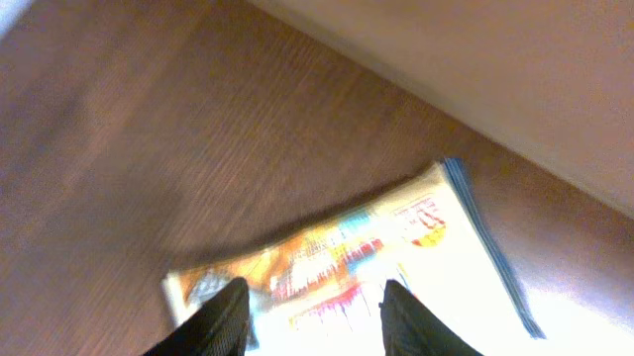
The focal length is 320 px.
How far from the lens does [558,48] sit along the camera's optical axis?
175mm

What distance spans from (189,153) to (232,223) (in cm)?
6.8

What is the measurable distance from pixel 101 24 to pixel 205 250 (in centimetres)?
22.4

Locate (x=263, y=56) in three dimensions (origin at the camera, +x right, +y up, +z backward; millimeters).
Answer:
(-44, 104, -276)

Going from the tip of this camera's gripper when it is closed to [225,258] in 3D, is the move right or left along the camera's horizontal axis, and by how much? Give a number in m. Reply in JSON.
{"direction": "left", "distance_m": 0.068}

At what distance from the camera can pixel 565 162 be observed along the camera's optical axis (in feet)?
0.805

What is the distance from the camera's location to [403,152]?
25.9 centimetres

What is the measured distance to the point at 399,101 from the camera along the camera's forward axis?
0.266 m

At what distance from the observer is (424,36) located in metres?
0.220

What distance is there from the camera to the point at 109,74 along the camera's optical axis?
0.905 ft

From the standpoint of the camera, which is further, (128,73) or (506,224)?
(128,73)

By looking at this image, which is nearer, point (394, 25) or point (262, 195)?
point (394, 25)

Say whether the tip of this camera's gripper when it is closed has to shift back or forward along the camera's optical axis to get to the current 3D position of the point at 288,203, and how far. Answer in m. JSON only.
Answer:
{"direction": "forward", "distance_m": 0.159}

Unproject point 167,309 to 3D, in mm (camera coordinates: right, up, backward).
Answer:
(-110, -100, -241)

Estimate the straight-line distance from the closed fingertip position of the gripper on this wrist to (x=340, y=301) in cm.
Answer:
15.5

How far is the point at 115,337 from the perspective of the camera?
0.238 metres

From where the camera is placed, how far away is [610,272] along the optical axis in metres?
0.241

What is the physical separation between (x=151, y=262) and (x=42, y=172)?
4.76 inches

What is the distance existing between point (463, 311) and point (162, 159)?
26.2cm

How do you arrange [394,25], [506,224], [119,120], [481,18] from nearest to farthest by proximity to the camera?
[481,18] < [394,25] < [506,224] < [119,120]

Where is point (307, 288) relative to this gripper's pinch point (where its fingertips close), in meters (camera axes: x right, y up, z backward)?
(-0.005, -0.048, -0.144)

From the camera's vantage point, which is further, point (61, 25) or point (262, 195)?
point (61, 25)

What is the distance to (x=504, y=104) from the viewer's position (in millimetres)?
231

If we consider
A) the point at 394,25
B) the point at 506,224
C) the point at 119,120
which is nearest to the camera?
the point at 394,25

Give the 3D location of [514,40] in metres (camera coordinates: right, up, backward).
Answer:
(0.116, 0.080, -0.185)

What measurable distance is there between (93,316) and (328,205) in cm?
19.7

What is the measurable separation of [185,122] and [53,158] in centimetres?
11.3
